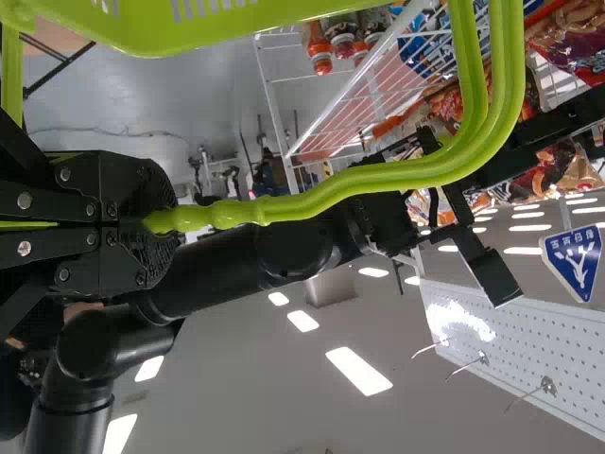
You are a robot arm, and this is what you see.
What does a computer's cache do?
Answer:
It keeps recently or often used data close at hand so it can be reached faster.
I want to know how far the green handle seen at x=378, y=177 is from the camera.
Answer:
6 in
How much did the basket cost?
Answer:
The photo can't tell.
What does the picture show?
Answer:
A black gripper holds the handle of a green basket in a store-like room, with a black robot arm, shelves of packaged goods and a white pegboard with hooks, all seen at a tilted angle.
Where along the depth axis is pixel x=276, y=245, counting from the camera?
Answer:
13 in
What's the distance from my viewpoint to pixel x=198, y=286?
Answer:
14 in
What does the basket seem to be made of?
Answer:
It seems to be made of plastic.
